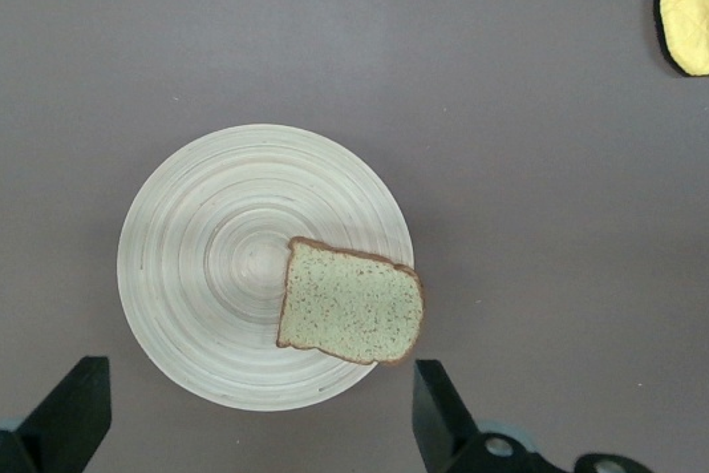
Question: To get to the bread in this view, which way must the plate seen at <210, 222> slide, left or right?
(A) right
(B) left
Answer: A

Question: Is the 100 mm opening of the gripper too small for the bread?
(A) Yes
(B) No
Answer: A

Question: To get the plate seen at <210, 222> to the bread, which way does it have to go in the frame: down or up?
(A) up
(B) down
Answer: B

